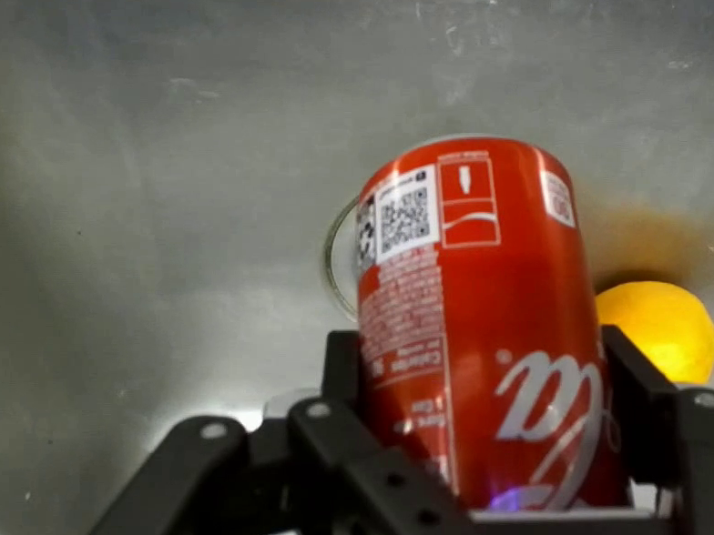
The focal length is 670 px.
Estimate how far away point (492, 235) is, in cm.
13.9
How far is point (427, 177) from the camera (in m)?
0.150
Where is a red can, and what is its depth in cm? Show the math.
Pixel: (481, 272)
Edge pixels: (360, 350), (595, 311)
Apparent span = √((595 − 360)² + (350 − 311)²) = 238 px
Actual span ≈ 5.1 cm
Distance = focal length × actual span ÷ apparent span = 670 × 5.1 ÷ 238 = 14.4 cm
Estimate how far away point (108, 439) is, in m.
0.343
